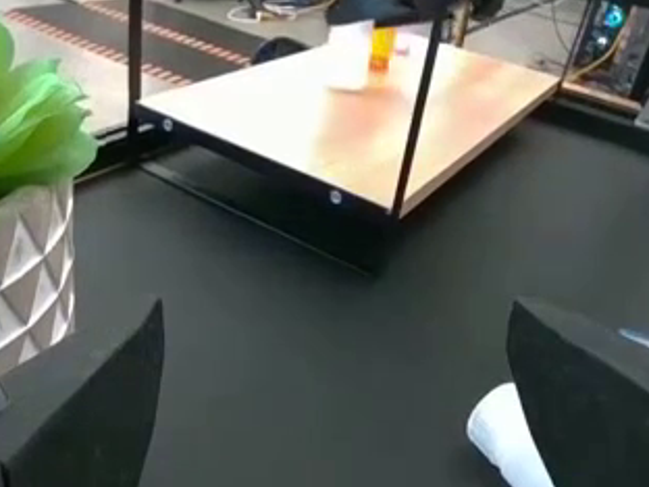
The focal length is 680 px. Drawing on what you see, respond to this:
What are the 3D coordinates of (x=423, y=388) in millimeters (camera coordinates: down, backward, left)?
(65, -314, -44)

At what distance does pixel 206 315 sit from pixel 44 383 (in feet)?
0.86

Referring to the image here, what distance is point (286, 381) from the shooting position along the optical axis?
30.4 cm

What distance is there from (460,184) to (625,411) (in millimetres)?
427

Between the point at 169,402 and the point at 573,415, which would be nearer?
the point at 573,415

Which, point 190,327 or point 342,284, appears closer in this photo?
point 190,327

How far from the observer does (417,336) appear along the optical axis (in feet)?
1.14

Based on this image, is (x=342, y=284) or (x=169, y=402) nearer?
(x=169, y=402)

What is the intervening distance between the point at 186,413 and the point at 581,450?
0.22 meters

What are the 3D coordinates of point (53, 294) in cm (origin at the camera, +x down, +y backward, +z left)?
(1.3, -17.2, 7.1)

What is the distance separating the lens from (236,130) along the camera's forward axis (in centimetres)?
41.2

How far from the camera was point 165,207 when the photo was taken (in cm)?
41.0

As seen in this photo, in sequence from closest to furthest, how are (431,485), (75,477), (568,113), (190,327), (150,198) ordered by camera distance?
(75,477) → (431,485) → (190,327) → (150,198) → (568,113)

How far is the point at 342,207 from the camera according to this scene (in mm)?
376

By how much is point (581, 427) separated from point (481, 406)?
189mm

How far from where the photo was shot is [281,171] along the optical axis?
38.6 cm

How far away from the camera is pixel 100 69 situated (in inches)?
86.88

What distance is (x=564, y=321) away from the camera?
0.10 meters

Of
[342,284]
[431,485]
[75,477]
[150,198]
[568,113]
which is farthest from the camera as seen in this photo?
[568,113]

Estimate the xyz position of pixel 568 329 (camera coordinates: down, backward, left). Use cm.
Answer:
(1.2, -9.4, -3.3)

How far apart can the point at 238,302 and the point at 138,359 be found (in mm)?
255

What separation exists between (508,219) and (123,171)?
10.30 inches

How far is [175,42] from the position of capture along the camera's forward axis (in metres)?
2.52
